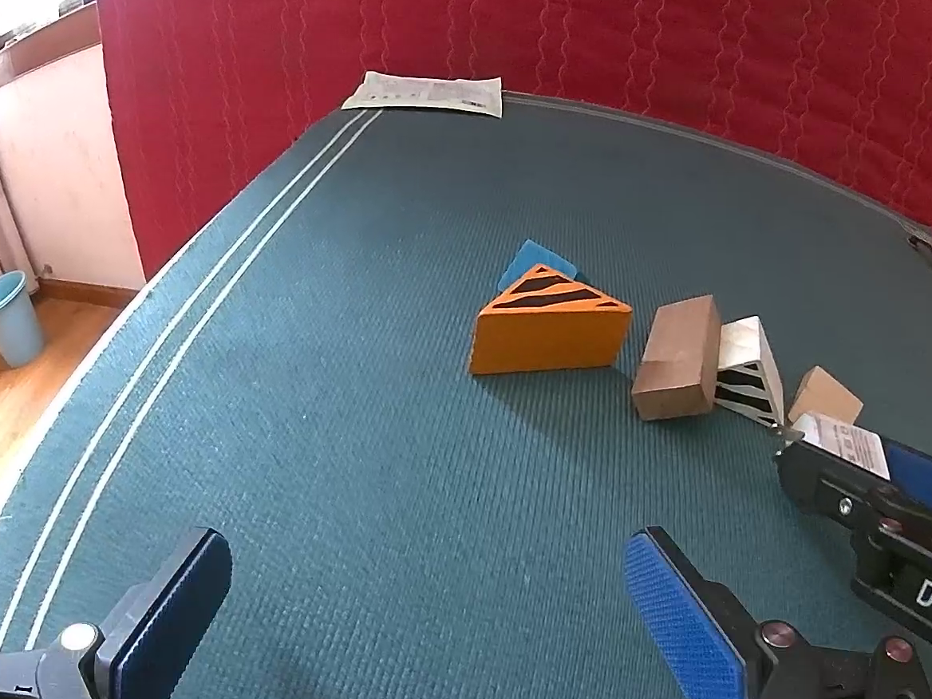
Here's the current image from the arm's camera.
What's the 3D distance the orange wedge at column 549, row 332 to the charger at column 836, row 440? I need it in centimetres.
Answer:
12.0 centimeters
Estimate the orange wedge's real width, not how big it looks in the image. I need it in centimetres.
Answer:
4.0 centimeters
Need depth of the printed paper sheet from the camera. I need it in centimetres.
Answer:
40.8 centimeters
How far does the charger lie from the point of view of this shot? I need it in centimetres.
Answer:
13.6 centimeters
